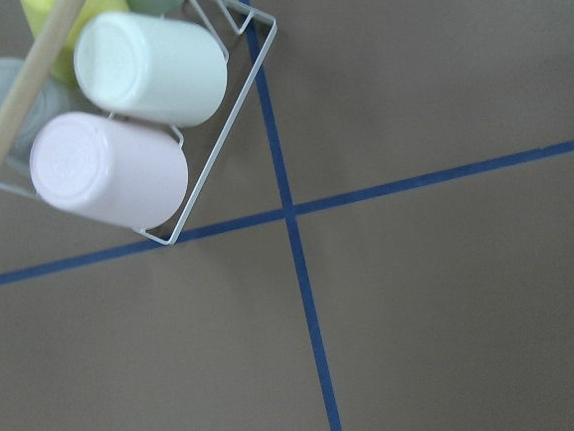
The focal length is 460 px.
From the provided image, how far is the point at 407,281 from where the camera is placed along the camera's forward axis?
410mm

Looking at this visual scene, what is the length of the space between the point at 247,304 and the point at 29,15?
10.77 inches

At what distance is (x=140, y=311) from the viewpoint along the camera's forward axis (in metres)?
0.428

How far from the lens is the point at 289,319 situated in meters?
0.416

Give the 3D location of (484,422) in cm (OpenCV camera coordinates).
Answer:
(17.0, 17.8, 39.1)

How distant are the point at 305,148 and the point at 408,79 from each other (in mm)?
115

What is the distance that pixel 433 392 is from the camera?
398mm

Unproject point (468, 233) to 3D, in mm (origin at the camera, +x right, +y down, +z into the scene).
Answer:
(162, 16, 410)

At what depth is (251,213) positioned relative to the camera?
429 millimetres

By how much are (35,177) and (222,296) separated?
0.639 ft

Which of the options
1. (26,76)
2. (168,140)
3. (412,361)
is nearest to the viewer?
(26,76)

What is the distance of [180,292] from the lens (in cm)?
42.7

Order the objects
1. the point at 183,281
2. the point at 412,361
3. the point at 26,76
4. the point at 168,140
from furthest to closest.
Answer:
the point at 183,281 > the point at 412,361 > the point at 168,140 > the point at 26,76

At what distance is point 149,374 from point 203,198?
0.167m

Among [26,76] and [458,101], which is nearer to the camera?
[26,76]

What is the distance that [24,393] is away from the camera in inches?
16.90

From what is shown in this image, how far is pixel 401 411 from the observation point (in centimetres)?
39.8

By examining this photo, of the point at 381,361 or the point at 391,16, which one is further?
the point at 391,16

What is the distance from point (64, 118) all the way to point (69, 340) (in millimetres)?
241

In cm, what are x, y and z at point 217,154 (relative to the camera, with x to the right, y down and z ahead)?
(-6.5, -5.7, 43.8)

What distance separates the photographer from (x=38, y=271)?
441 mm

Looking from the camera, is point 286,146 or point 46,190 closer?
point 46,190

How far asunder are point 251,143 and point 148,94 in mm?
154
